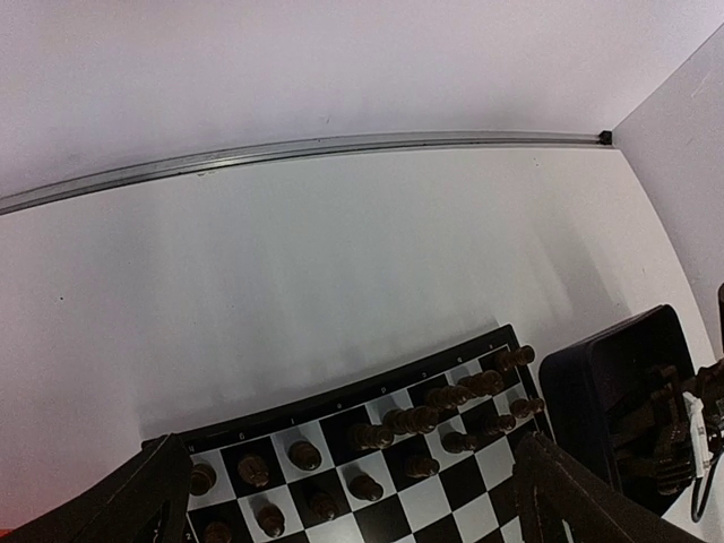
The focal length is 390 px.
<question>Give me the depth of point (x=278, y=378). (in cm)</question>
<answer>~24.3 cm</answer>
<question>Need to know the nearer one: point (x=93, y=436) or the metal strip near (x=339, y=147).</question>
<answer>Point (x=93, y=436)</answer>
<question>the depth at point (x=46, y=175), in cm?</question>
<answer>~25.1 cm</answer>
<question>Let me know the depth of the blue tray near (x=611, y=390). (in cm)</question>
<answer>~31.4 cm</answer>
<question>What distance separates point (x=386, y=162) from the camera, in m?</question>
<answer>~0.346 m</answer>
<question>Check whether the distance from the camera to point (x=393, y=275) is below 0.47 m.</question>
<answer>Yes</answer>
